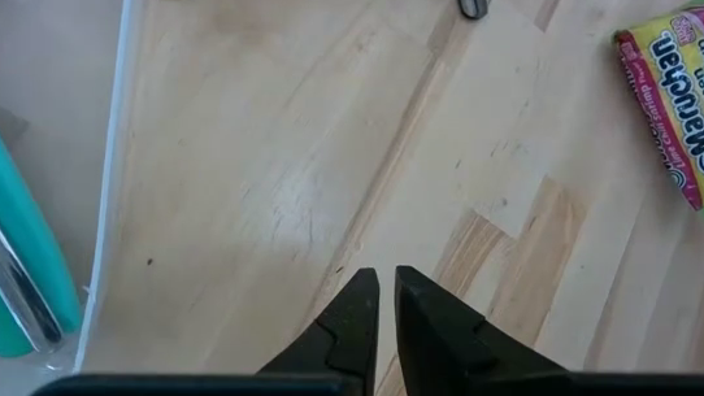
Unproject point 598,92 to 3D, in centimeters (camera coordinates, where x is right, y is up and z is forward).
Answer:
(16.8, 7.2, 28.9)

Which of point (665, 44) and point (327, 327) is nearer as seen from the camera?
point (327, 327)

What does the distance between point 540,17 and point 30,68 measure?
0.917 feet

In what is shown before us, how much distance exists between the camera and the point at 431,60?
0.241 meters

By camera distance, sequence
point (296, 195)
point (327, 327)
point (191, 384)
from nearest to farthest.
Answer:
point (191, 384) < point (327, 327) < point (296, 195)

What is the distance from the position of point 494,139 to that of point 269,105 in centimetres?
13.5

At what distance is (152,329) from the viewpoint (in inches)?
7.08

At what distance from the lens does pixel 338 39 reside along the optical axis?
0.220 m

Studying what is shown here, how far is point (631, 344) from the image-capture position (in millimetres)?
289

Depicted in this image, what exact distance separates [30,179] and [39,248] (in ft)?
0.115

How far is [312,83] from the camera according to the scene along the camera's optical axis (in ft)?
0.701

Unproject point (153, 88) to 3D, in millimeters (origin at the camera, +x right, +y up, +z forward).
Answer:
(-88, 48, 186)

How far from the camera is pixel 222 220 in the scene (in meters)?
0.194

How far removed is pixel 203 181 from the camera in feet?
0.628

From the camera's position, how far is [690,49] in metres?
0.271

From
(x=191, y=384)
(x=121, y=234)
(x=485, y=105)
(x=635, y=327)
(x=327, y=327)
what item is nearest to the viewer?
(x=191, y=384)

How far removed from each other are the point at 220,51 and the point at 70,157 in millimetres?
80

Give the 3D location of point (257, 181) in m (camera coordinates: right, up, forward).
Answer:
(-0.045, 0.008, 0.201)

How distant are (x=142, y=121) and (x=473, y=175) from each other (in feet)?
0.577

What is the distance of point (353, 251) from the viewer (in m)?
0.217

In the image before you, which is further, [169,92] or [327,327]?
[169,92]

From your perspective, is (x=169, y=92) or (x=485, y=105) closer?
(x=169, y=92)

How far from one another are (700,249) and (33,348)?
420 millimetres
